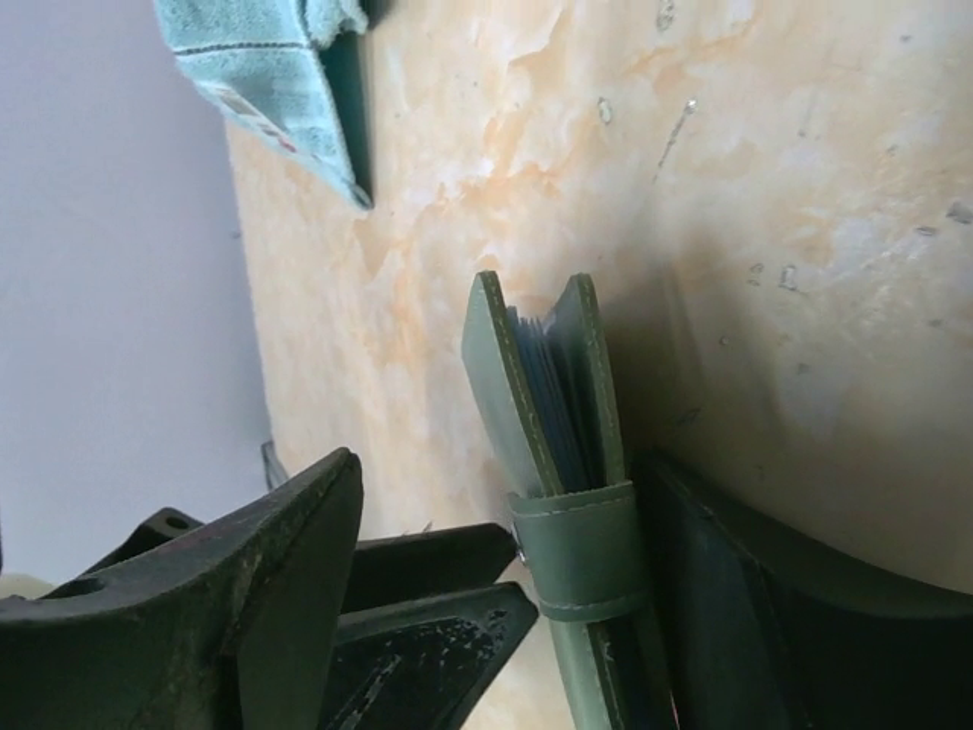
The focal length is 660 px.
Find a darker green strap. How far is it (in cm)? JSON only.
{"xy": [575, 528], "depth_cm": 12.1}
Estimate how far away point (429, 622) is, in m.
0.166
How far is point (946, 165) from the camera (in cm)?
8.8
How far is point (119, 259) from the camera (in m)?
0.555
